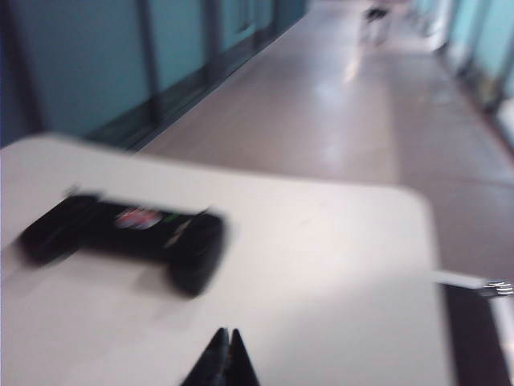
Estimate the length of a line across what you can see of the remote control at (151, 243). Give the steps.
Real size ≈ 21.4 cm
Edges: (36, 220), (220, 258)
Size in the image = √((220 - 36)² + (258 - 220)²) = 188 px
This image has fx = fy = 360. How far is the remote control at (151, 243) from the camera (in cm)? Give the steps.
Depth = focal length · real size / size in the image = 360 · 21.4 / 188 = 41.0 cm
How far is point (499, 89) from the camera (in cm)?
282.7
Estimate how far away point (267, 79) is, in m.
3.81
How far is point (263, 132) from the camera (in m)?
2.64
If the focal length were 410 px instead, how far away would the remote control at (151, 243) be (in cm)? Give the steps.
Depth = focal length · real size / size in the image = 410 · 21.4 / 188 = 46.7 cm
